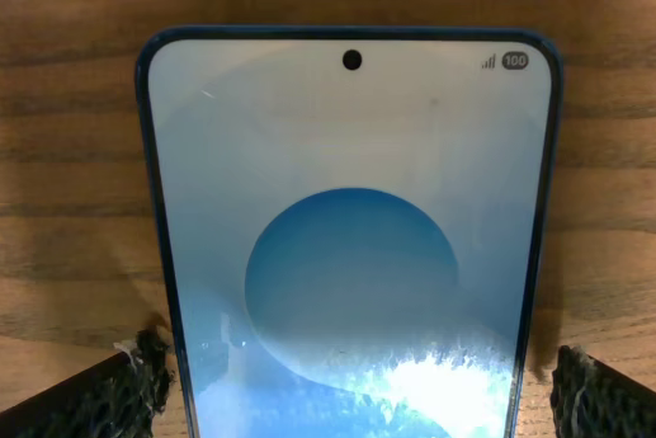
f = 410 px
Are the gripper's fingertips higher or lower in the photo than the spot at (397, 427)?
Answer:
higher
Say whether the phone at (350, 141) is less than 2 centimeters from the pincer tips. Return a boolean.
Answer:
false
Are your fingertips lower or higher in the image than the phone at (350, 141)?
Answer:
lower
